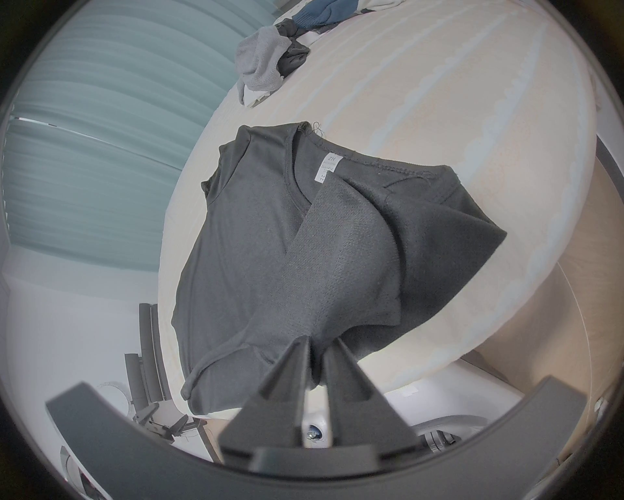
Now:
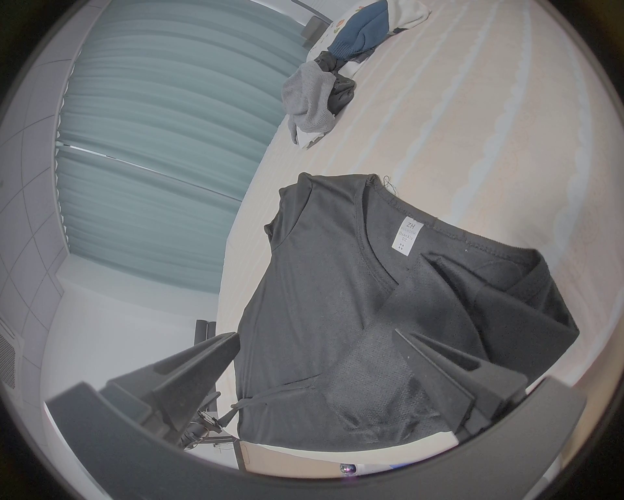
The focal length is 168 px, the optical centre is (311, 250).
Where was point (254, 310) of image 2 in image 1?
[191, 271]
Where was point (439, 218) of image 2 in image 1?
[357, 151]
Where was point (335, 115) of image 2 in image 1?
[284, 77]
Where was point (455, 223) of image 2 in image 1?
[371, 153]
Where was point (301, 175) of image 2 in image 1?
[241, 128]
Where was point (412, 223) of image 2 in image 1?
[333, 157]
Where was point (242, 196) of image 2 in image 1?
[183, 164]
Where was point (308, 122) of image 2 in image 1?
[256, 80]
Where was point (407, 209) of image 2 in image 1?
[330, 147]
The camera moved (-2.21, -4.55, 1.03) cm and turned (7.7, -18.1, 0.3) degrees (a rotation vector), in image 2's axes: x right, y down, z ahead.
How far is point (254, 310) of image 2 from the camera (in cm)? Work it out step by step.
Match in image 1: (191, 271)
Lens distortion: too large to triangulate
Depth ≈ 37.7 cm
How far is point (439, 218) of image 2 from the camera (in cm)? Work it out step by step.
Match in image 1: (357, 151)
Lens distortion: too large to triangulate
Depth ≈ 11.8 cm
